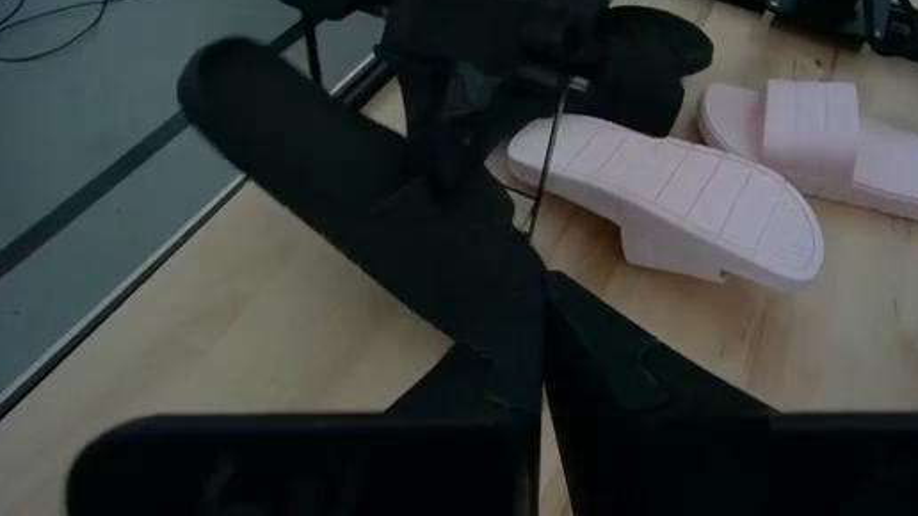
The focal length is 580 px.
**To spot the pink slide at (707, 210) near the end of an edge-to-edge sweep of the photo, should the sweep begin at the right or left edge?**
Left.

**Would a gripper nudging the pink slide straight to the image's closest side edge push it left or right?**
Right.

